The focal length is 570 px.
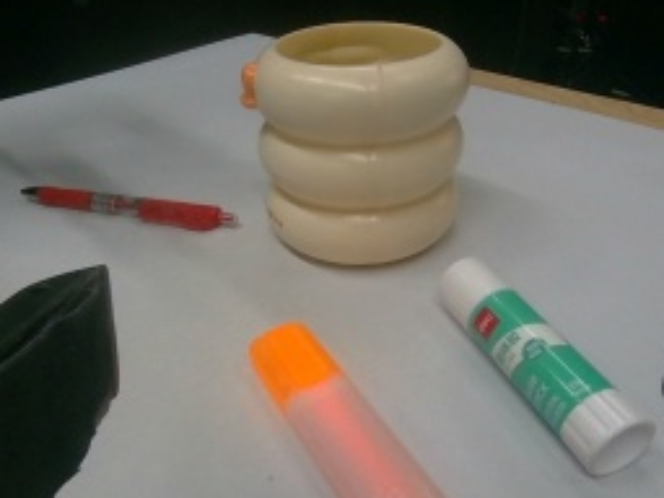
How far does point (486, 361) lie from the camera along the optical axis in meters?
0.227

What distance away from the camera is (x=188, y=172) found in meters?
0.385

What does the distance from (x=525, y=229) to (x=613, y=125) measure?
168 millimetres

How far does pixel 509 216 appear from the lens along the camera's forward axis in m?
0.317

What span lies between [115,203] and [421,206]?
18.5cm

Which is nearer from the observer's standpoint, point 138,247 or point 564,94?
point 138,247

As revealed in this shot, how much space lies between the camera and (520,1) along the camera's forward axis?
1.413 meters

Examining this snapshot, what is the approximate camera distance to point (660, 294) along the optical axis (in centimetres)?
25.5

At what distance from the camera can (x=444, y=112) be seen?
9.68 inches

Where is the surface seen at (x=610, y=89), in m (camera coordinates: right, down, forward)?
(0.944, -0.540, 1.908)

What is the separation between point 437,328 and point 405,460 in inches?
3.15

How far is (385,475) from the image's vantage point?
0.169m

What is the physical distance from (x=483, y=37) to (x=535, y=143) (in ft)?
4.104

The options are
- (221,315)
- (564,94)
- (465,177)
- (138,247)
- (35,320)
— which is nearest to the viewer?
(35,320)

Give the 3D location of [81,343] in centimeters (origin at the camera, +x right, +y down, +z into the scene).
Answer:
(-3.4, 1.3, 7.7)

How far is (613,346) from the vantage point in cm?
23.0

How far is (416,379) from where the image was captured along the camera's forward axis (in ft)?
0.724

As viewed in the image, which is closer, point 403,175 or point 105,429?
point 105,429

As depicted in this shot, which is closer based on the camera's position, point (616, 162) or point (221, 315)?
point (221, 315)

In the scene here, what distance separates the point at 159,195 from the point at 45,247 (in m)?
0.075

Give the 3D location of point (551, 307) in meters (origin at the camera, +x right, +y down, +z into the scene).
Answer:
(0.098, 0.026, 0.252)

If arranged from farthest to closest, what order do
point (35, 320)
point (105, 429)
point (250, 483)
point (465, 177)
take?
point (465, 177) > point (105, 429) > point (250, 483) > point (35, 320)
